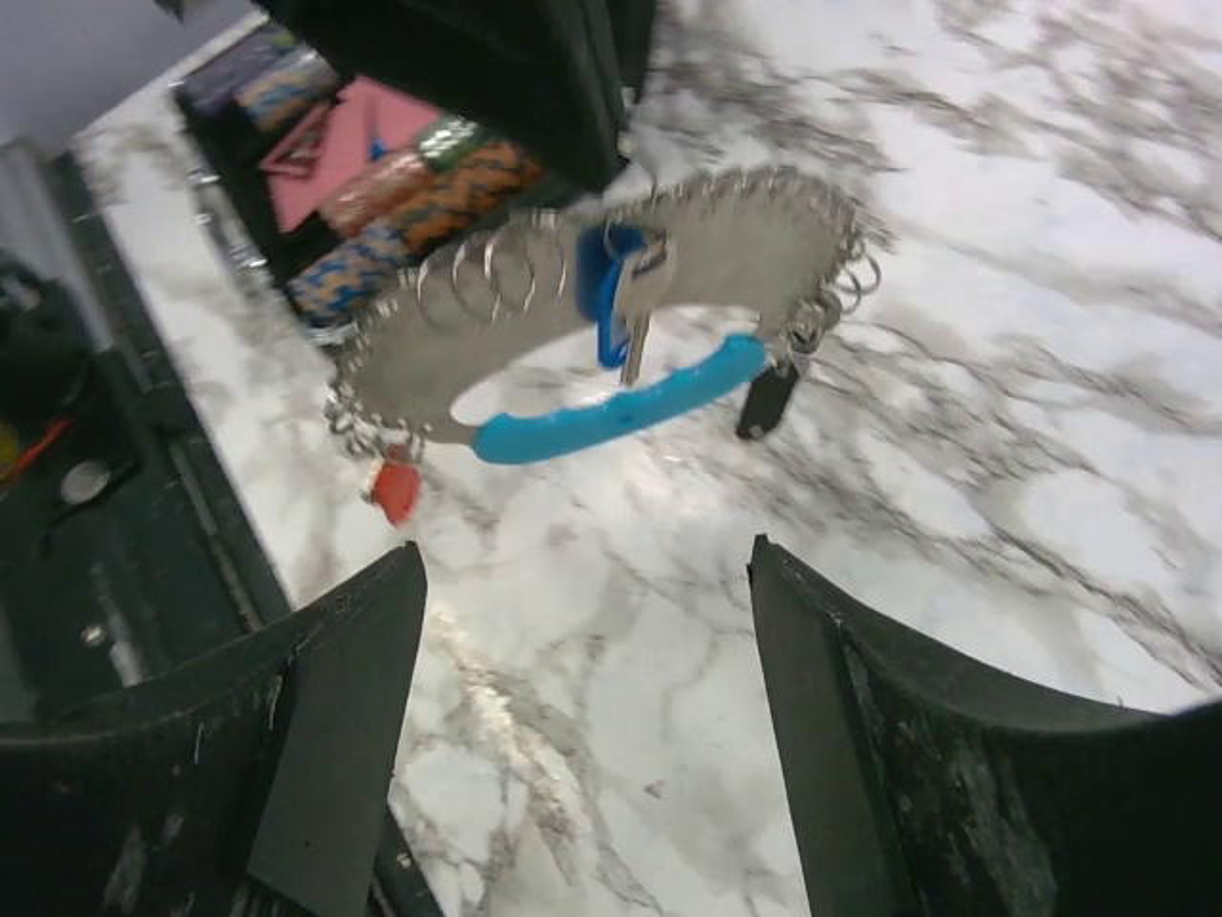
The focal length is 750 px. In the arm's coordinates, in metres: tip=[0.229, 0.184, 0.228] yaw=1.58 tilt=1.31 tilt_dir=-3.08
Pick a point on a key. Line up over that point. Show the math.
Key: pixel (646, 276)
Where the gripper would land: (701, 699)
Offset right in the image ≈ 0.010 m (measured parallel to the ground, though from here the point appears left of the landing spot)
Offset up in the image ≈ 0.094 m
Image right, in the arm's axes = (cos(yaw), sin(yaw)) = (cos(1.58), sin(1.58)) = (-0.009, 1.000)
Image up, in the arm's axes = (-sin(yaw), cos(yaw)) = (-1.000, -0.009)
Move = offset right × image right + offset up × image up = 0.010 × (-0.009, 1.000) + 0.094 × (-1.000, -0.009) = (-0.094, 0.009) m
Target = tip + move = (0.229, 0.184) + (-0.094, 0.009) = (0.135, 0.193) m
Distance to move = √((-0.094)² + 0.009²) = 0.094 m
Lined up before the move (within 0.02 m)? 0.094 ≥ 0.02, so no
